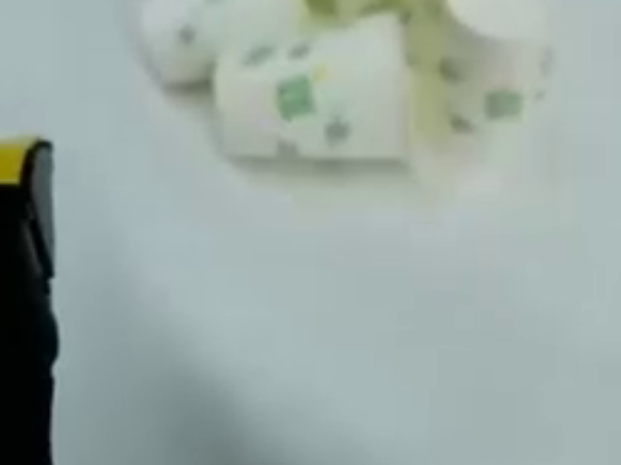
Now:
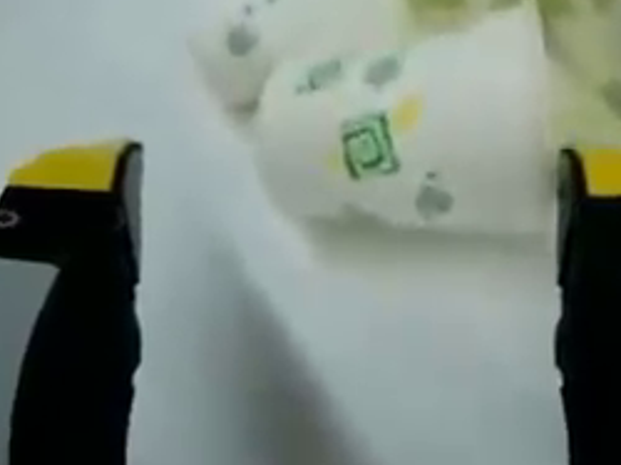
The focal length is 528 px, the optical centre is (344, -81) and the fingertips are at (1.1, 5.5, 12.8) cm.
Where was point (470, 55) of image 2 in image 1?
[357, 40]
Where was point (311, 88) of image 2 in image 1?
[253, 62]
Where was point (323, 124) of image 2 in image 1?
[264, 85]
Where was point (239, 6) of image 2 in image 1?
[186, 11]
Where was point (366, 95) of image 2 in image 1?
[292, 64]
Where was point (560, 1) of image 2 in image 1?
[407, 10]
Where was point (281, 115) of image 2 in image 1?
[231, 82]
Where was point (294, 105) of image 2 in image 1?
[241, 74]
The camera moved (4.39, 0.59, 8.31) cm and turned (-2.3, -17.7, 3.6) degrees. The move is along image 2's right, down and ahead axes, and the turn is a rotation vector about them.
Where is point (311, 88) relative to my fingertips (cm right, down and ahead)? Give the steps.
Match in image 1: (253, 62)
Lens distortion: small
Corrected for the turn = (253, 62) rotated by (2.3, 17.7, -3.6) degrees = (426, 39)
Shift in x = 426 - 311 = 115 px
Pixels from centre = 426 - 344 = 82 px
Depth = (focal length × move right - pixels from centre × move ahead) / shift = (528 × 4.39 - 82 × 8.31) / 115 = (2317.92 - 681.42) / 115 = 1636.5 / 115 = 14.2 cm
Right of the camera ≈ -0.9 cm
Down from the camera ≈ 4.8 cm
Offset = (right, down, depth) - fingertips = (-0.9, 4.8, 14.2) - (1.1, 5.5, 12.8) = (-2.0, -0.7, 1.4) cm
Between the fingers? no
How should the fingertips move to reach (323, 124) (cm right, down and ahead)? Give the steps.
Match in image 1: (264, 85)
Lens distortion: small
Corrected for the turn = (264, 85) rotated by (2.3, 17.7, -3.6) degrees = (438, 62)
Shift in x = 438 - 323 = 115 px
Pixels from centre = 438 - 344 = 94 px
Depth = (focal length × move right - pixels from centre × move ahead) / shift = (528 × 4.39 - 94 × 8.31) / 115 = (2317.92 - 781.14) / 115 = 1536.78 / 115 = 13.4 cm
Right of the camera ≈ -0.5 cm
Down from the camera ≈ 5.5 cm
Offset = (right, down, depth) - fingertips = (-0.5, 5.5, 13.4) - (1.1, 5.5, 12.8) = (-1.6, 0.0, 0.6) cm
Between the fingers? maybe
